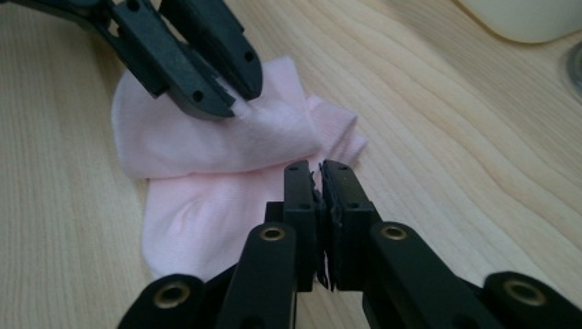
camera-nearest of point column 529, row 273 and point column 536, row 98: point column 529, row 273
point column 146, row 313 camera distance: 4.8cm
which farther point column 32, row 143 vs point column 41, row 310: point column 32, row 143
range to point column 450, row 58: 16.9cm
point-to-point distance point column 450, row 58–point column 41, row 310: 22.6cm
distance camera to point column 401, row 259: 5.4cm
line length point column 529, row 273 to point column 32, row 143: 23.0cm
